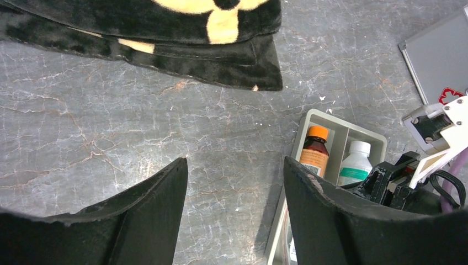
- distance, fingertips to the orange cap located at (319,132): 9.3 inches
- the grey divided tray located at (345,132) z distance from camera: 14.6 inches
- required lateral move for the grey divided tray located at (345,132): Right
